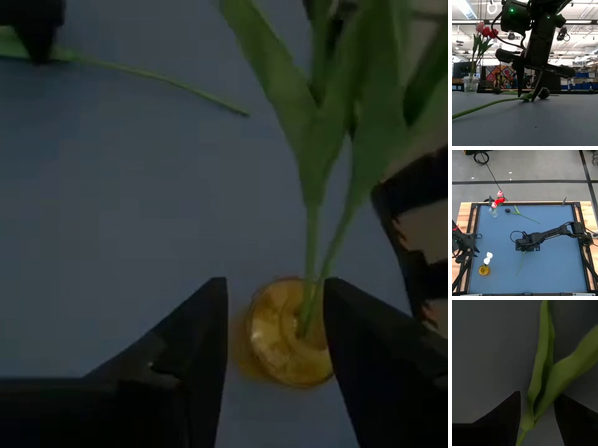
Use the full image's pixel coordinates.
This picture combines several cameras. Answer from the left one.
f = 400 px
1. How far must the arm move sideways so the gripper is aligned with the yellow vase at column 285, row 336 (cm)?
right 1.7
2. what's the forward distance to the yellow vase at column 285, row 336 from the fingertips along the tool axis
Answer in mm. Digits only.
120
